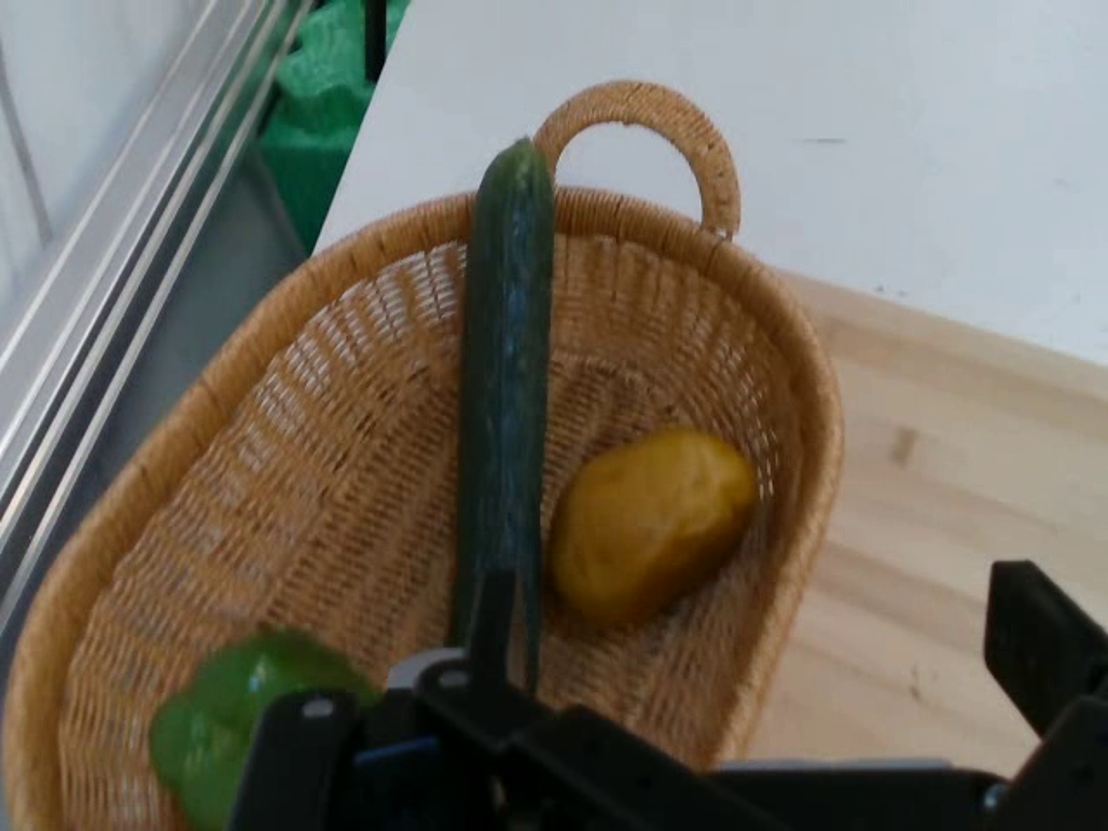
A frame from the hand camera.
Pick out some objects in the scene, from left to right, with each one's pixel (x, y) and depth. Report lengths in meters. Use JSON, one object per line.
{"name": "green bell pepper", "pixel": [199, 738], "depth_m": 0.348}
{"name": "brown wicker basket", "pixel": [307, 478], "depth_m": 0.486}
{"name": "green cucumber", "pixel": [508, 288], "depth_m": 0.444}
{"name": "yellow potato", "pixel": [644, 523], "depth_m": 0.404}

